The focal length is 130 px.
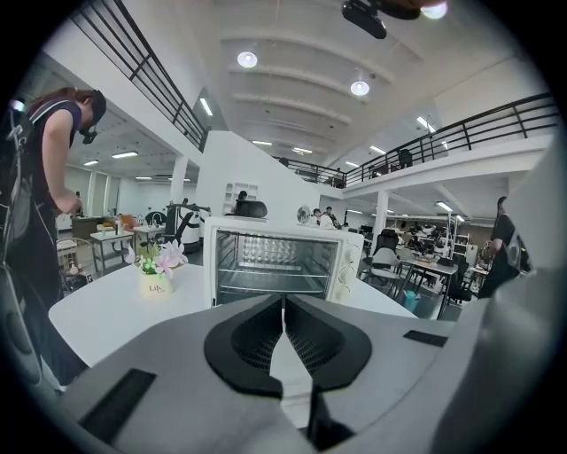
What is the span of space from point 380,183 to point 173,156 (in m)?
6.585

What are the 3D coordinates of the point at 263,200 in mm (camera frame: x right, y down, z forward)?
(-617, -818, 4011)

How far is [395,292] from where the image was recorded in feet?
5.634

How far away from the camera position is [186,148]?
9.245ft

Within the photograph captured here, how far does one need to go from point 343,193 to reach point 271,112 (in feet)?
16.104

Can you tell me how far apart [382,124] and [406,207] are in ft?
11.278

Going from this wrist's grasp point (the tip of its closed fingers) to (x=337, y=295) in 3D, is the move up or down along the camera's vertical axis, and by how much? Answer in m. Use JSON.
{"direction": "down", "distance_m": 0.149}

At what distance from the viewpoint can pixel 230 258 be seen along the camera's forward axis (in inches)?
18.92

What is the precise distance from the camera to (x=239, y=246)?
55.8cm

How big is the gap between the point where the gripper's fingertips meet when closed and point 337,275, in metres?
0.294

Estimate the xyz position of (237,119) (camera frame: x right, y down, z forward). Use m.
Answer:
(-2.178, -5.154, 5.139)

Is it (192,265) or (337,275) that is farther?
(192,265)

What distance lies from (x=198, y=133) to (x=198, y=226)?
3240mm

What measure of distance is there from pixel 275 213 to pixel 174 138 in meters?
3.416

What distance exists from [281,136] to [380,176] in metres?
5.020

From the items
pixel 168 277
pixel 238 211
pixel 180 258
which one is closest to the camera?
pixel 168 277

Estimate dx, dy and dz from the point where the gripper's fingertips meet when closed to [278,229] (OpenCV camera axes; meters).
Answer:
(-0.020, -0.049, 0.208)

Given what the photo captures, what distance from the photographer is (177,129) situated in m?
2.253

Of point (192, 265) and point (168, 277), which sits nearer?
point (168, 277)

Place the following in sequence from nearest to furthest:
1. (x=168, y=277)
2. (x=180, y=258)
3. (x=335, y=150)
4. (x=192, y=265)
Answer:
(x=168, y=277)
(x=180, y=258)
(x=192, y=265)
(x=335, y=150)

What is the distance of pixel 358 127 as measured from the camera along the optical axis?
14.762 feet

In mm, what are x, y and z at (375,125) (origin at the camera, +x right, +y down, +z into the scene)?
(3442, -3851, 3706)

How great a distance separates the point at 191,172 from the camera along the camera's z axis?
4415 mm

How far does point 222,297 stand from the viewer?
13.39 inches

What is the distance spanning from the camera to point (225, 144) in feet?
11.974

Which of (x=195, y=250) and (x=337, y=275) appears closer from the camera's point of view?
(x=337, y=275)

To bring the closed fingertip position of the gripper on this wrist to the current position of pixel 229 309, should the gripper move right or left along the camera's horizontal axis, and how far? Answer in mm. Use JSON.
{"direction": "left", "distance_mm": 43}
